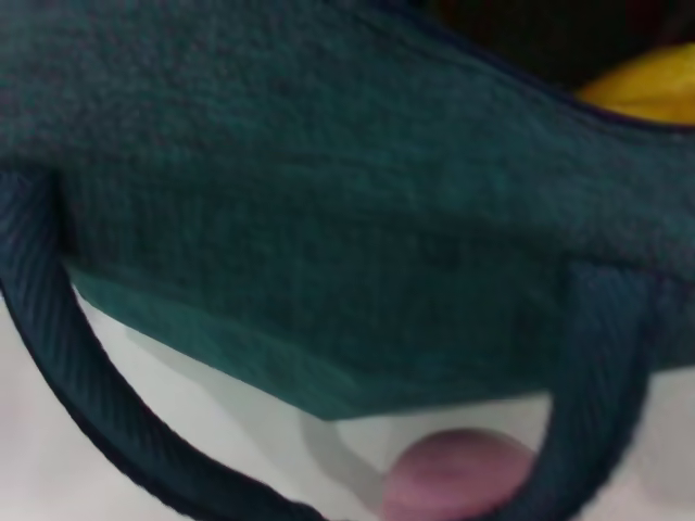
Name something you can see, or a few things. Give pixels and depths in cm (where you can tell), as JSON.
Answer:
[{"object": "peach", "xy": [456, 482], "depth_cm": 22.3}, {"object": "banana", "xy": [646, 91]}]

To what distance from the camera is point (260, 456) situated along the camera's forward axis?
267mm

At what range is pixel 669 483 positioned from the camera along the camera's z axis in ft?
0.789

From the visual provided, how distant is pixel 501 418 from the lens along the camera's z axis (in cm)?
26.5

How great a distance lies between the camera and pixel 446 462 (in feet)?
0.757

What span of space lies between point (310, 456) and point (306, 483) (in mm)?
10

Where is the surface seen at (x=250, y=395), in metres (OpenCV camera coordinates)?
(-0.044, 0.056, 0.275)

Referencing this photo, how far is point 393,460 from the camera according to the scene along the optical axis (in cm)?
26.1

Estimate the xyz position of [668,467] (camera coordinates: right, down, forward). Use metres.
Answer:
(0.115, 0.075, 0.243)

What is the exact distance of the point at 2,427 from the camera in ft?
0.900

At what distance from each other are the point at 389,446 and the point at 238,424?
0.206 ft

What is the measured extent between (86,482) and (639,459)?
0.212 meters

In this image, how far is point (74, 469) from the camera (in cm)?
26.5

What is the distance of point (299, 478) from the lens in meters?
0.263
